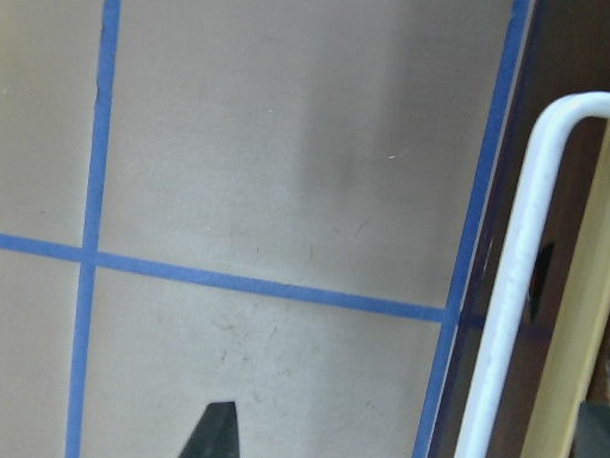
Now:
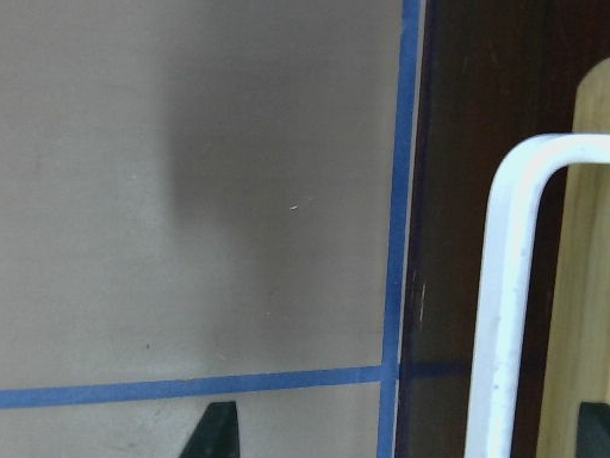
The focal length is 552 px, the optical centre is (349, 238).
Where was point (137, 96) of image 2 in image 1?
[284, 47]
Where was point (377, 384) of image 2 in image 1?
[438, 325]
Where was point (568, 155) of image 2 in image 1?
[596, 108]
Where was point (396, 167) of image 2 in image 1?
[486, 136]
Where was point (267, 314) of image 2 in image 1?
[355, 243]
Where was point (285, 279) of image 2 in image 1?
[374, 217]
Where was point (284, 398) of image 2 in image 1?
[356, 318]
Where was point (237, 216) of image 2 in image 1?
[345, 157]
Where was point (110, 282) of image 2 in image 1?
[238, 192]
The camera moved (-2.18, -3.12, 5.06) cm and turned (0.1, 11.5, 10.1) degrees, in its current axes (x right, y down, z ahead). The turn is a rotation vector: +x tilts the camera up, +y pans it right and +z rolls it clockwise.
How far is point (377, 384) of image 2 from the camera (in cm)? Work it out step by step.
In image 1: (438, 325)
Lens distortion: small
With the camera's turn undone = (438, 325) rotated by (-0.1, -11.5, -10.1) degrees = (341, 318)
Disparity in y = 318 - 384 = -66 px
Pixels from centre = 318 - 238 = 80 px
Depth = (focal length * move down - pixels from centre * move ahead) / disparity = (552 * (-3.12) - 80 * 5.06) / (-66) = (-1722.24 - 404.8) / (-66) = -2127.04 / (-66) = 32.2 cm
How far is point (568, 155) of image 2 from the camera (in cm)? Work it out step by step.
In image 1: (596, 108)
Lens distortion: small
With the camera's turn undone = (596, 108) rotated by (-0.1, -11.5, -10.1) degrees = (449, 87)
Disparity in x = 449 - 568 = -119 px
Pixels from centre = 449 - 349 = 100 px
Depth = (focal length * move right - pixels from centre * move ahead) / disparity = (552 * (-2.18) - 100 * 5.06) / (-119) = (-1203.36 - 506) / (-119) = -1709.36 / (-119) = 14.4 cm
